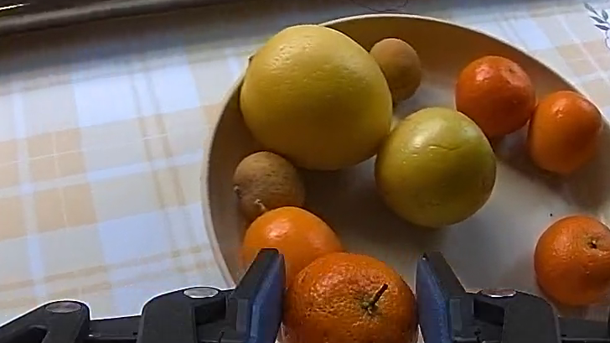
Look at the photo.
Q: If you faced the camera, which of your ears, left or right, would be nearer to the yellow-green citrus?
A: left
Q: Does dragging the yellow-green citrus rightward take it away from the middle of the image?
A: yes
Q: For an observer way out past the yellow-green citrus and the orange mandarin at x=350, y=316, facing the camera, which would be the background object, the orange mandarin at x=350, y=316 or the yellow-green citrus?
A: the orange mandarin
